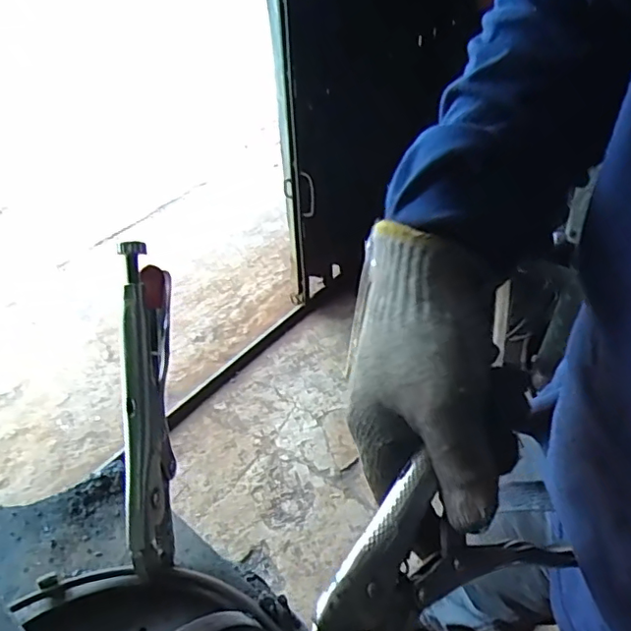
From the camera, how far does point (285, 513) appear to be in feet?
4.23

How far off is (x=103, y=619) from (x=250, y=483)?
105.1 cm

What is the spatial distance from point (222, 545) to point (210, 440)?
0.29 m

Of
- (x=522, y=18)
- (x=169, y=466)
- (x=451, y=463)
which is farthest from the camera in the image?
(x=169, y=466)

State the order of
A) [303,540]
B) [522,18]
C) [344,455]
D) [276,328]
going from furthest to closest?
[276,328], [344,455], [303,540], [522,18]

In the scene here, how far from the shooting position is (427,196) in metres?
0.27

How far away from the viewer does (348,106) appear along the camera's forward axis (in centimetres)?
153.3

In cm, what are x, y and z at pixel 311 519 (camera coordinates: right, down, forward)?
(-1.0, 45.9, 126.9)

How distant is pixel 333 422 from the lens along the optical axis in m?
1.45

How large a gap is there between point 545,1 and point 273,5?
113.4cm

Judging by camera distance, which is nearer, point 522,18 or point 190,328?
point 522,18

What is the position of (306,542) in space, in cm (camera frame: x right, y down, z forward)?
(-2.0, 49.0, 122.0)

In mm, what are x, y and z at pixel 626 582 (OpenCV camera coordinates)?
(141, 121, 254)

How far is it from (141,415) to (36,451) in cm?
141.9

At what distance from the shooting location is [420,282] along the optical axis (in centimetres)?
26.0

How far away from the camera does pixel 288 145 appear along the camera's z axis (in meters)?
1.50

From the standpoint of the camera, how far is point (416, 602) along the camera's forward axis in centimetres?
26.0

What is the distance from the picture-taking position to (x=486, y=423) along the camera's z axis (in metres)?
0.25

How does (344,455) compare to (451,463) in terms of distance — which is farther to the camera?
(344,455)

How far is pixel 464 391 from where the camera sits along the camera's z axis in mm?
241

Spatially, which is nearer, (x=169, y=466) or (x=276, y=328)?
(x=169, y=466)

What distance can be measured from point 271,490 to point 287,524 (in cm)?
9.2

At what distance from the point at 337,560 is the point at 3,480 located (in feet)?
2.96
